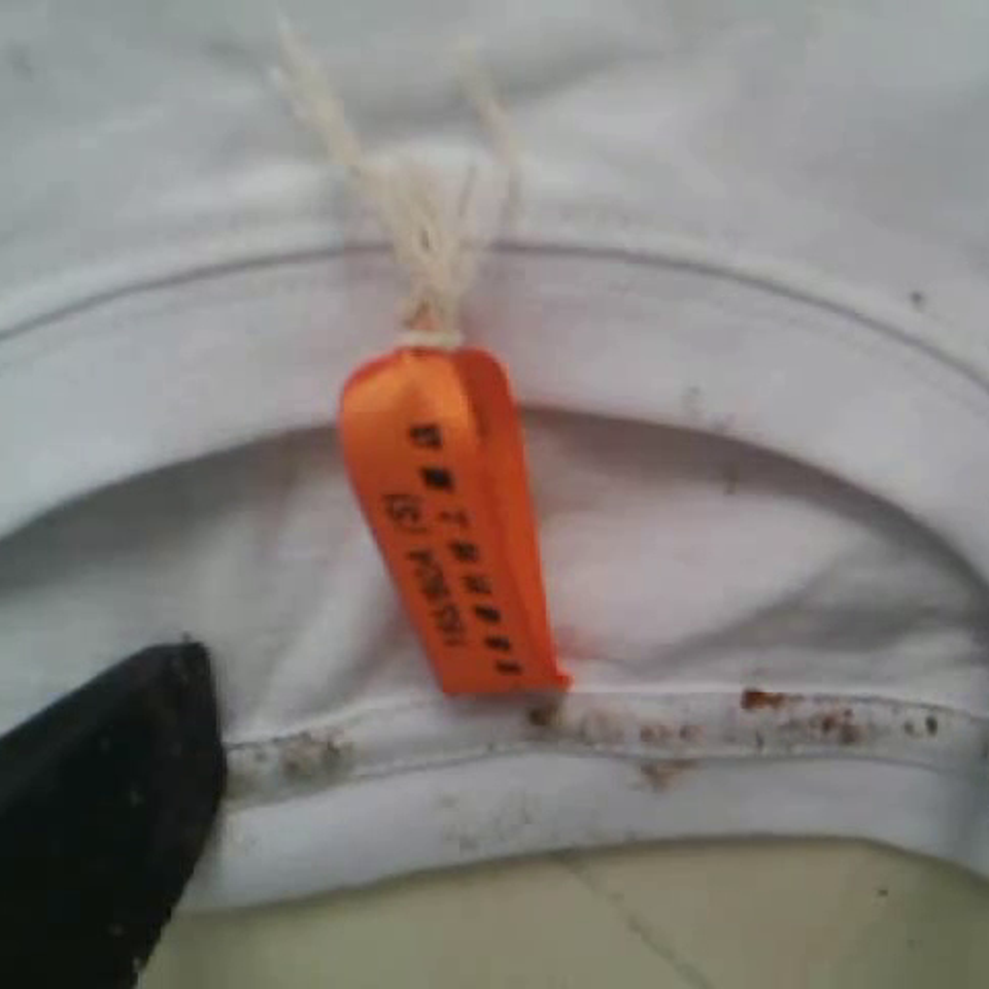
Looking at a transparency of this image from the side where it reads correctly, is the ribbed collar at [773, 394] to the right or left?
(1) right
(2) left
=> (1) right
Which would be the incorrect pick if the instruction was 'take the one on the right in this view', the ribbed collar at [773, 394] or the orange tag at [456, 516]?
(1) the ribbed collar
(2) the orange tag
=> (2) the orange tag
